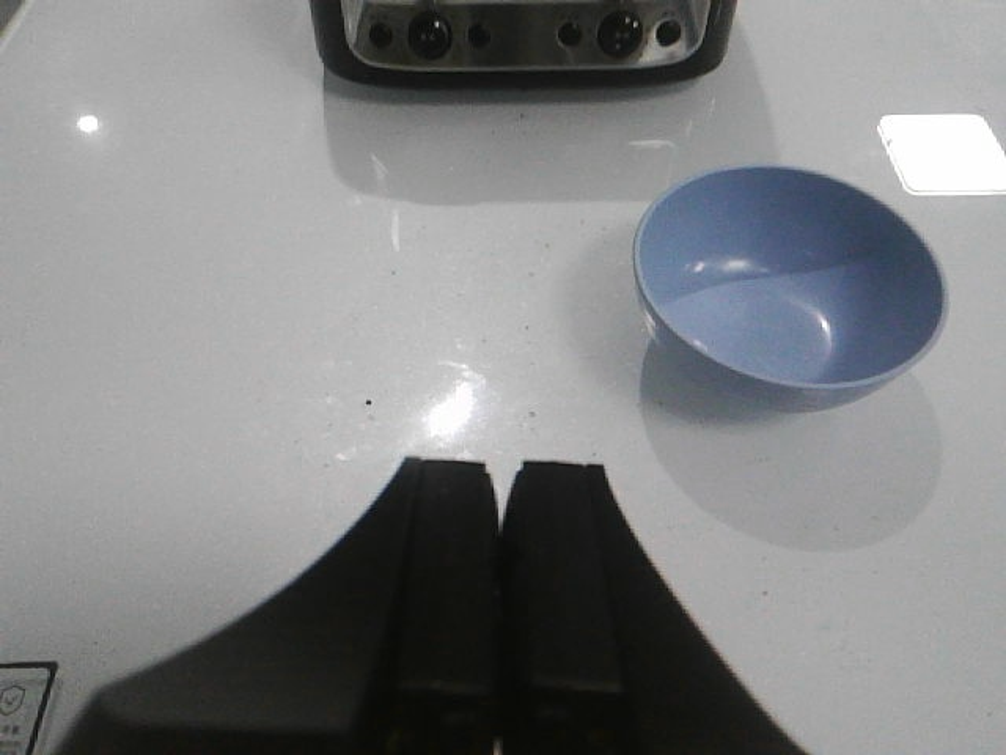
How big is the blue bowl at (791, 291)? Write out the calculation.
True size ~ 13.1 cm
Edges: (635, 237), (935, 337)
Apparent size = sqrt((935 - 635)**2 + (337 - 237)**2) = 316 px
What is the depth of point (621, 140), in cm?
48.4
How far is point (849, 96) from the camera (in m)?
0.506
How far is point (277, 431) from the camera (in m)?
0.360
